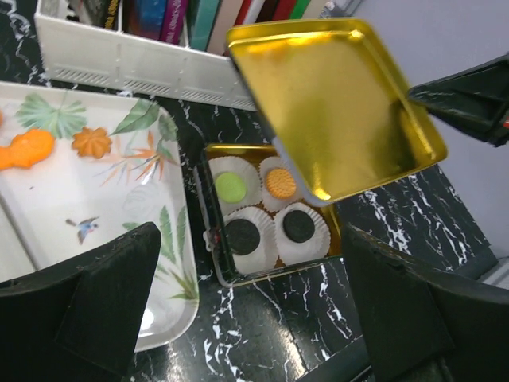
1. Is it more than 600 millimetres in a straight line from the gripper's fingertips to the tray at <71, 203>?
no
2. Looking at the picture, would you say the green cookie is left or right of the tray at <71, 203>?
right
